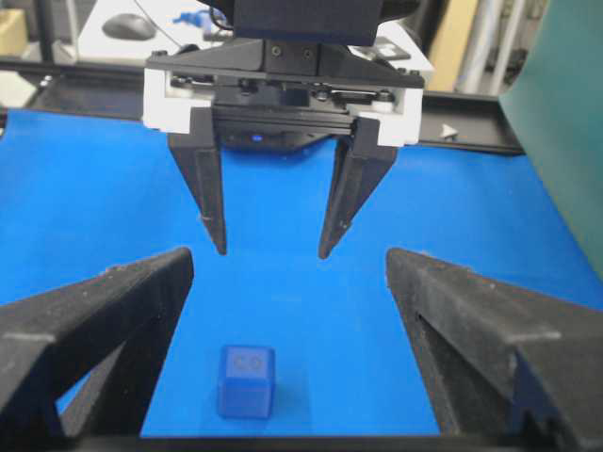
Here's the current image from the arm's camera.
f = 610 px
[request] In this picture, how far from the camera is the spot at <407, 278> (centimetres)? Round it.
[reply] 14 centimetres
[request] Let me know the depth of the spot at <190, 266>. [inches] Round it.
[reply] 6 inches
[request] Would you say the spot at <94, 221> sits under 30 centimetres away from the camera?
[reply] No
